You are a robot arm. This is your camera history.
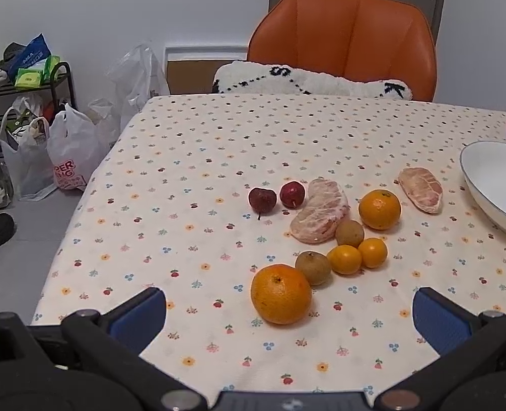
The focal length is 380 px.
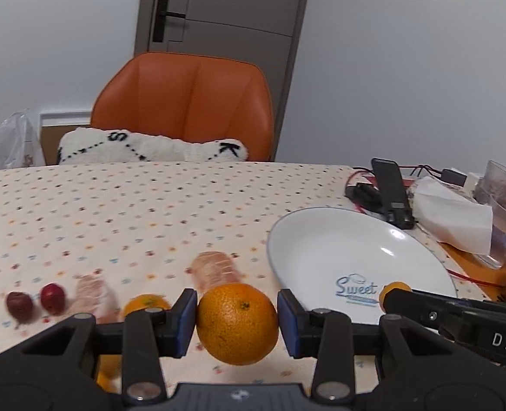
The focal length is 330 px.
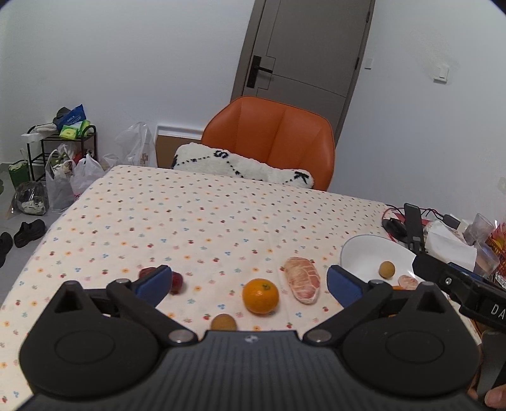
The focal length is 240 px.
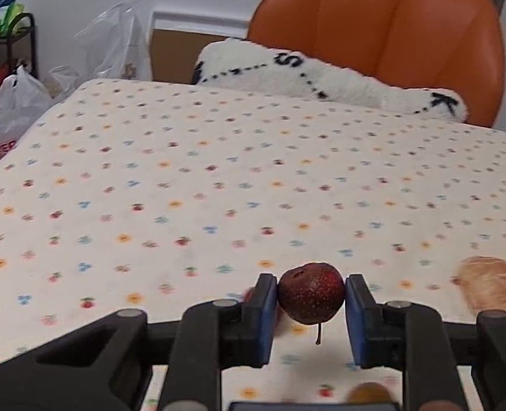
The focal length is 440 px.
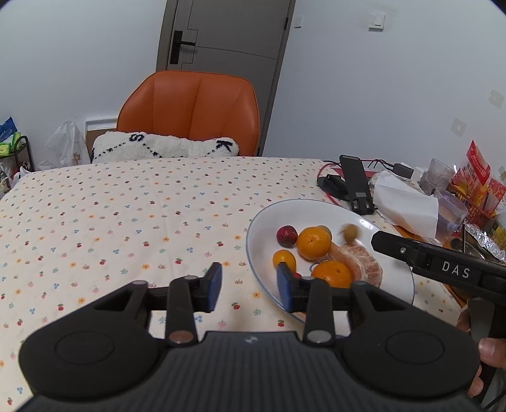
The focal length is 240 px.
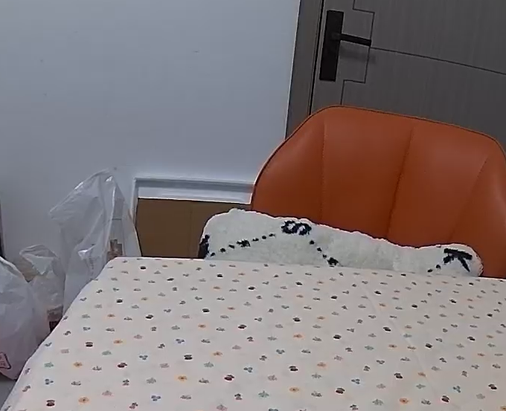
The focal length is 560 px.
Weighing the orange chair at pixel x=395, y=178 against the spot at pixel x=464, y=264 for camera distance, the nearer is the spot at pixel x=464, y=264.
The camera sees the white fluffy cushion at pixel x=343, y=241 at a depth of 905 millimetres.
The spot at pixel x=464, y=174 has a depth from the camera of 915 millimetres.
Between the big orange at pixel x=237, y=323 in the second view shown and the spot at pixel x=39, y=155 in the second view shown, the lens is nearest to the big orange at pixel x=237, y=323 in the second view shown.
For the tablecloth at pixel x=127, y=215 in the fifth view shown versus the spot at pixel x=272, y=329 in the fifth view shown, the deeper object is the tablecloth at pixel x=127, y=215 in the fifth view shown.
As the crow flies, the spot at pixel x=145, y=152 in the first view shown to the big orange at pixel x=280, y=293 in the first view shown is 278 millimetres.
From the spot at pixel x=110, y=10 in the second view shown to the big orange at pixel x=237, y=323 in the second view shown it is 1642 millimetres.
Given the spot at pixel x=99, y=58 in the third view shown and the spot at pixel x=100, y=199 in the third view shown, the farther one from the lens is the spot at pixel x=99, y=58 in the third view shown.
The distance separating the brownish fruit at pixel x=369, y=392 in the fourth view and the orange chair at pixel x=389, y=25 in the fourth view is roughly 729 millimetres.
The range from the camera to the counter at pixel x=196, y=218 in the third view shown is 357 millimetres.
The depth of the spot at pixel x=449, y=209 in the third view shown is 756 millimetres.
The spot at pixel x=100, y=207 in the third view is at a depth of 322 millimetres.
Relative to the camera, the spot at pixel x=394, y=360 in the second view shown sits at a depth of 70 millimetres.
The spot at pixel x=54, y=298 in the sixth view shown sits 1642 millimetres from the camera.
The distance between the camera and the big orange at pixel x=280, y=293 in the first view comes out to 241 millimetres.
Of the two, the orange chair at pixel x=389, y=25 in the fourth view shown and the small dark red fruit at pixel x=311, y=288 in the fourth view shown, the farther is the orange chair.
